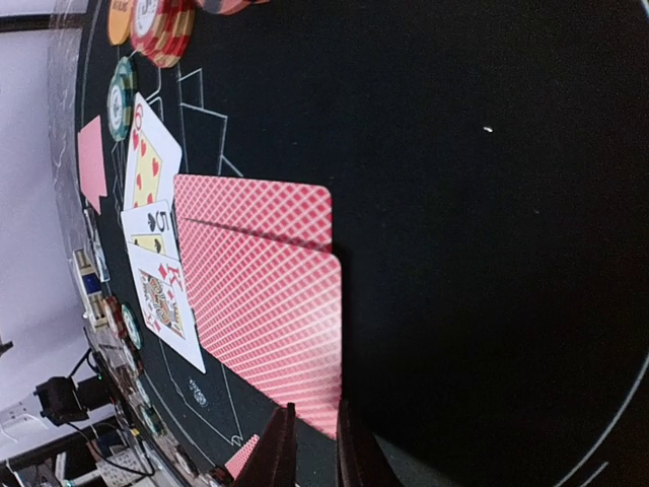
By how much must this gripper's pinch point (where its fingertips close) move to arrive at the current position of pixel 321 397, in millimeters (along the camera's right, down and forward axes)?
(2, -2, 12)

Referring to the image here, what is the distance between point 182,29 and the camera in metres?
0.11

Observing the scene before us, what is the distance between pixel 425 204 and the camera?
68 mm

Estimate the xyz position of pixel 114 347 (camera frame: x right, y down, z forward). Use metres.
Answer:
(-0.268, 0.138, 0.397)

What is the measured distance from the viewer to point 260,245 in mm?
108

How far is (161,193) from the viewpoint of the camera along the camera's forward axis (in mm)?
153

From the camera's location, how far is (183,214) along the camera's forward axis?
0.14m

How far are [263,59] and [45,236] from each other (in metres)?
0.77

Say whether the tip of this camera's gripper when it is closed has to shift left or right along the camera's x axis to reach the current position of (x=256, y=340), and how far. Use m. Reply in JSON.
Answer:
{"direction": "left", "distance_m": 0.022}

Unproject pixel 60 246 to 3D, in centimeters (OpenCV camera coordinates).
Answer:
(-56.6, 0.4, 63.0)

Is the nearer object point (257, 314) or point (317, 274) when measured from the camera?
point (317, 274)

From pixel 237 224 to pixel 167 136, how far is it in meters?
0.06

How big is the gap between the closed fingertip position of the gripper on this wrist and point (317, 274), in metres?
0.04

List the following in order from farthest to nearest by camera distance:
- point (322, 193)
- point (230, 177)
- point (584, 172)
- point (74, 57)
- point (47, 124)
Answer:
point (47, 124) → point (74, 57) → point (230, 177) → point (322, 193) → point (584, 172)

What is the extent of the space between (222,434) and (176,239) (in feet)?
0.40

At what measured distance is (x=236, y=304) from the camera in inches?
5.02

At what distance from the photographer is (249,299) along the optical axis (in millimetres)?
120

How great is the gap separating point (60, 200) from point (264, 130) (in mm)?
616

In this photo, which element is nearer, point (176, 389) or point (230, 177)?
point (230, 177)

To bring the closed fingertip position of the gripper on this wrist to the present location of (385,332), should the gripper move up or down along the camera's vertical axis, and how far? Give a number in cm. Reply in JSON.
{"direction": "up", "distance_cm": 3.0}

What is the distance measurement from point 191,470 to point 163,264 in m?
0.24

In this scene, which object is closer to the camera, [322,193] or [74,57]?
[322,193]

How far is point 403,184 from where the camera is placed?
0.07 m

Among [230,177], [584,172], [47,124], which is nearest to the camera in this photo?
[584,172]

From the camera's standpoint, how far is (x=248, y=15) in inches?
3.50

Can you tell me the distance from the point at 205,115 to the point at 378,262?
0.269 ft

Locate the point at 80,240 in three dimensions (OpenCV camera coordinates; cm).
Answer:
(-31.9, -0.4, 39.9)
